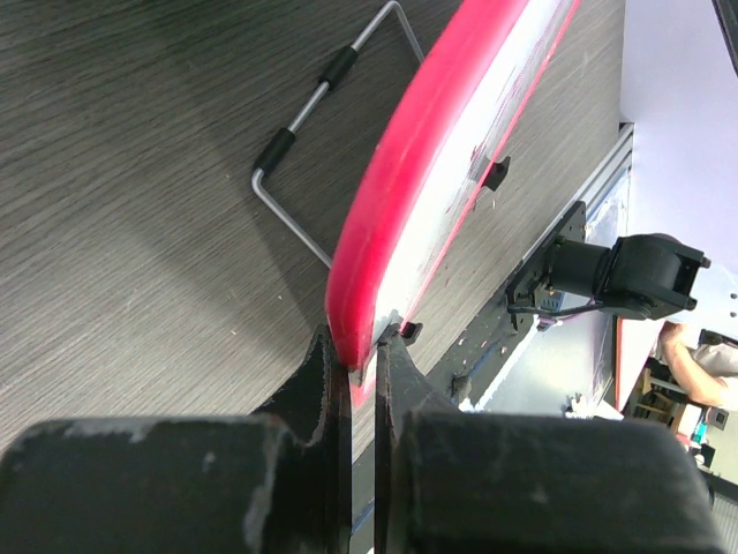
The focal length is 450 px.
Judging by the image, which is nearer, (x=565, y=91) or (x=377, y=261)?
(x=377, y=261)

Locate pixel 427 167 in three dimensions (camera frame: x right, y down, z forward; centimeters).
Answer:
(1.1, -2.1, 8.4)

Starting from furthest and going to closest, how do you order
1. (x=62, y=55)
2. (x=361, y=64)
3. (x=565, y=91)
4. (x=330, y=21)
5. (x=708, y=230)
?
(x=708, y=230)
(x=565, y=91)
(x=361, y=64)
(x=330, y=21)
(x=62, y=55)

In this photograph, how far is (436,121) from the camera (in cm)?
8.1

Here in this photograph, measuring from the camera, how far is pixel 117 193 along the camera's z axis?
0.194 metres

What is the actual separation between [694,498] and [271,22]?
25.4cm

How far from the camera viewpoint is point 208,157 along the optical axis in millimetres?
220

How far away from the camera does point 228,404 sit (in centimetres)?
26.3

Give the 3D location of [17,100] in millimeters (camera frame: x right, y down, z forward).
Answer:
(-128, -65, 163)

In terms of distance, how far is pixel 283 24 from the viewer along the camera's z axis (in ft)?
0.759

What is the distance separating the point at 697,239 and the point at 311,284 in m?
0.759

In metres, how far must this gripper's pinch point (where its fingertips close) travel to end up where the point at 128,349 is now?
0.129

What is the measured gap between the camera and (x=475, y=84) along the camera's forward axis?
8.6cm

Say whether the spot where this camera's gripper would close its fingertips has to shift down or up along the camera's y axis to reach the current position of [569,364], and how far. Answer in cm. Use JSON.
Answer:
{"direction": "down", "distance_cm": 12.1}

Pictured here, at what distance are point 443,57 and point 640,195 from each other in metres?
0.820

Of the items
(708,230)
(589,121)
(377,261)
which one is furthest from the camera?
(708,230)

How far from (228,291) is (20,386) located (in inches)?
3.88

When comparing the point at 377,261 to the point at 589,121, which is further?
the point at 589,121

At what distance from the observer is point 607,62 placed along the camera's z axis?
0.565 m

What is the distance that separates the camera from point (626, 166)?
716mm

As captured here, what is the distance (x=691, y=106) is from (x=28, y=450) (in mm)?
789

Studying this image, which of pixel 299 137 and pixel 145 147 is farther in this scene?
pixel 299 137

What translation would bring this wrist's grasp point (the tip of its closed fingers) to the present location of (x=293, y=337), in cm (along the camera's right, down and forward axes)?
(-4.5, 1.8, 13.8)

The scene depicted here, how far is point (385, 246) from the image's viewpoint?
89 millimetres

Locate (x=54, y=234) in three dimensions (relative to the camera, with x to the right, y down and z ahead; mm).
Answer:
(-127, -18, 181)

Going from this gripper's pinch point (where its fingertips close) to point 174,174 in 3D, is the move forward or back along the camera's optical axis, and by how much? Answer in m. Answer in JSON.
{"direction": "forward", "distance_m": 0.060}

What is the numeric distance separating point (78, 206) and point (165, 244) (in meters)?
0.040
